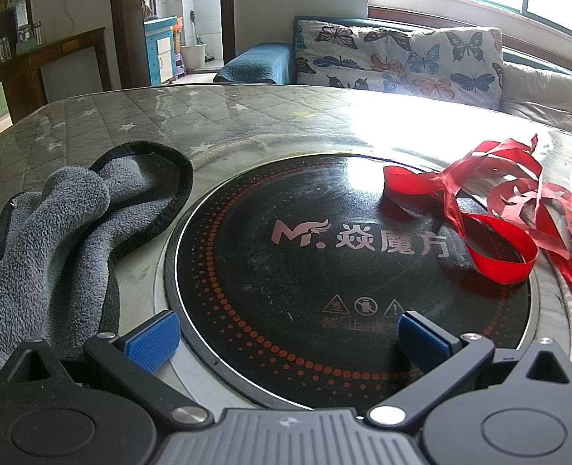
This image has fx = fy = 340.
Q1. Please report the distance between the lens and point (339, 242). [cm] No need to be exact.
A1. 19 centimeters

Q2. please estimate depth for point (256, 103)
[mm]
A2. 392 millimeters

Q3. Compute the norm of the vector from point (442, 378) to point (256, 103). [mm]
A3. 385 millimeters

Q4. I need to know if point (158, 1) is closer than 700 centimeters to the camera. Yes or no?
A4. yes

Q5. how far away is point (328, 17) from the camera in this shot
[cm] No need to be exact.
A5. 154 centimeters

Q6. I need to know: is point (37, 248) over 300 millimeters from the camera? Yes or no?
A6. no

